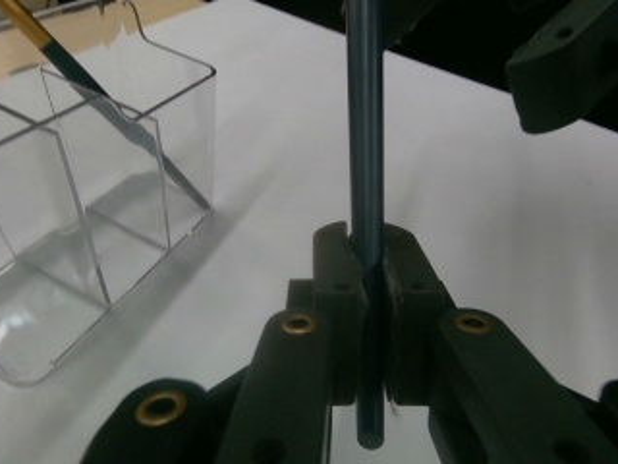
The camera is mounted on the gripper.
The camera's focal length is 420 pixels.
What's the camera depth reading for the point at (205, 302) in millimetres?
204 mm.

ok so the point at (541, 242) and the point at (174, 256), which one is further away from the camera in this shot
The point at (541, 242).

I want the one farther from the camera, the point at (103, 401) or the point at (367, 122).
The point at (103, 401).

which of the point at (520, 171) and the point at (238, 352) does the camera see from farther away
The point at (520, 171).

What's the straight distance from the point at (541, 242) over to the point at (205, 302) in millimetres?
219 mm.

